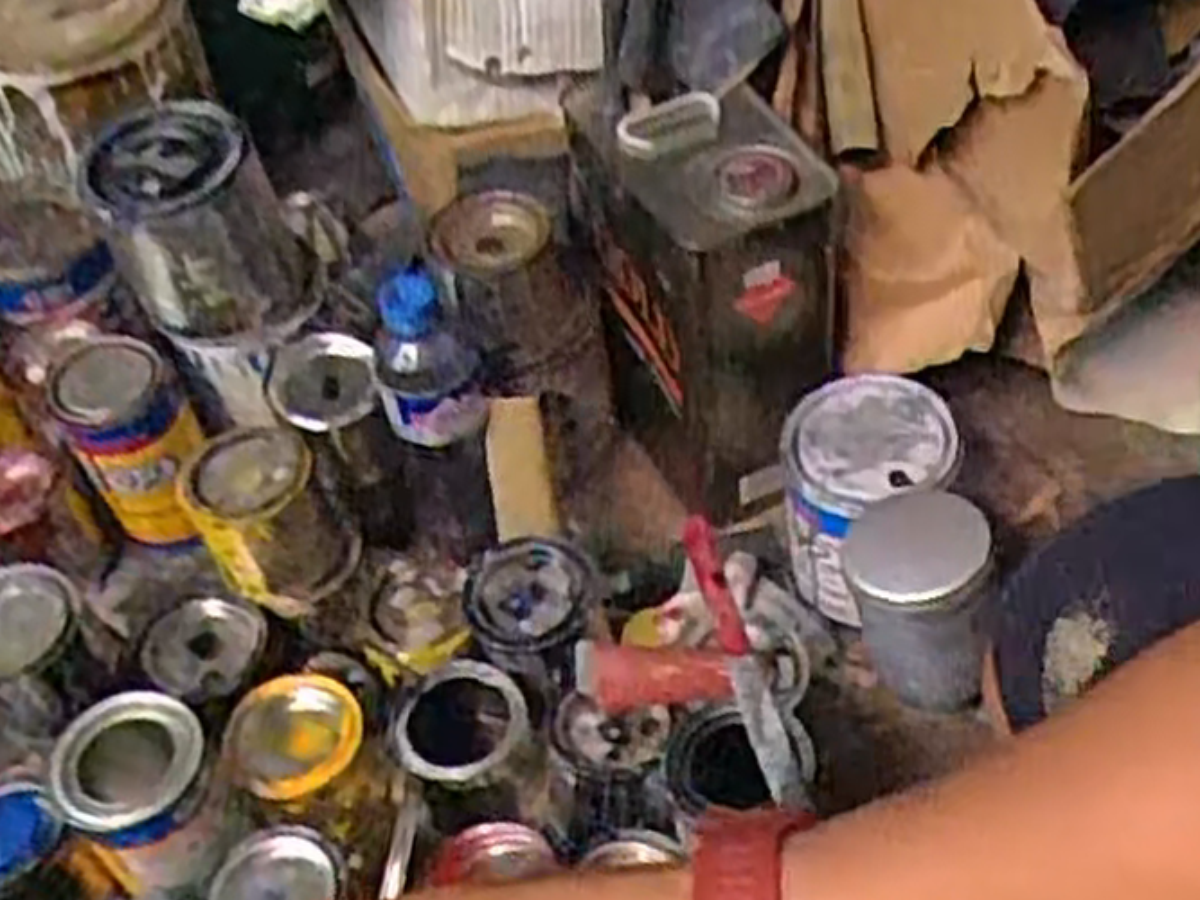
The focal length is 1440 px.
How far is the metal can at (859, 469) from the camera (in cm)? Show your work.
Endpoints: (856, 374), (856, 626)
Physical size ≈ 15.5 cm
Size in the image = 626 - 374 = 252 px
Depth = focal length × physical size / size in the image = 1440 × 15.5 / 252 = 88.6 cm
